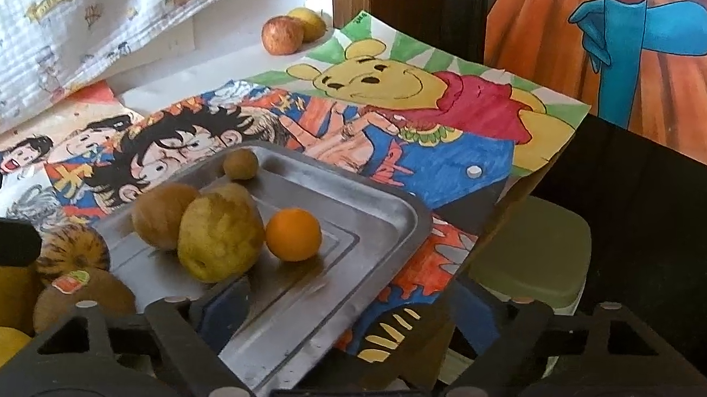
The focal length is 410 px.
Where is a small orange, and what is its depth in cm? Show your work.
Pixel: (293, 234)
Edges: (265, 235), (322, 235)
Size in the image = 322 - 265 = 57 px
Real size ≈ 3.3 cm
Distance = focal length × real size / size in the image = 410 × 3.3 / 57 = 23.7 cm
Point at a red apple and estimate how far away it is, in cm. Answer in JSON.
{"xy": [282, 35], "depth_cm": 56.1}
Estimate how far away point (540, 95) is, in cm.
44.7
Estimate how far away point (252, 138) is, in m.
0.39
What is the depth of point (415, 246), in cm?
23.7
